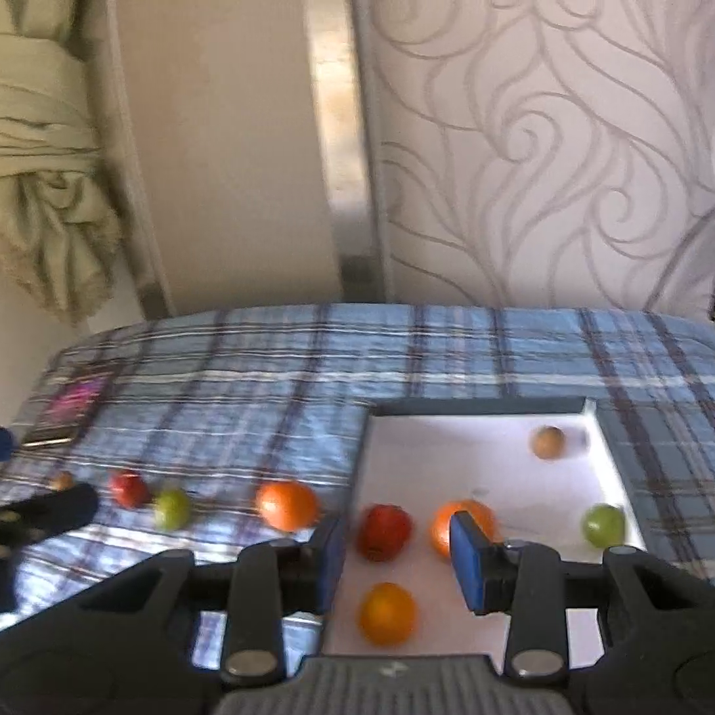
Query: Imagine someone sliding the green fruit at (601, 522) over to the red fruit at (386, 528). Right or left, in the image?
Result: Left.
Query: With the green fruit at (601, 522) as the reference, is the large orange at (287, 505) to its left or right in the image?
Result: Left.
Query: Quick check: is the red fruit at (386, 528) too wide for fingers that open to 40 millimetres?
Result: Nope.
